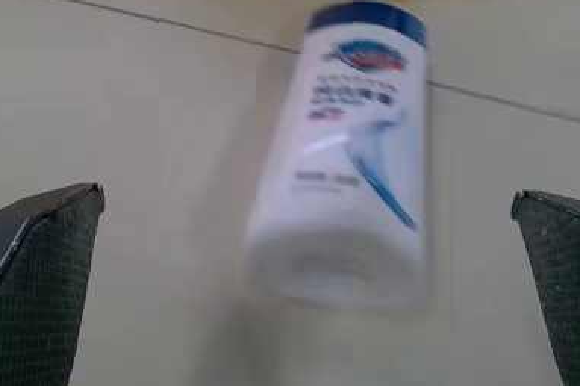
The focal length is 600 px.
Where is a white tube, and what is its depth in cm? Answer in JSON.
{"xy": [344, 168], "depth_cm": 15.8}
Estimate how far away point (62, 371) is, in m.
0.079
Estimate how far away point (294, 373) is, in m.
0.145
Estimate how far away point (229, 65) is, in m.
0.244
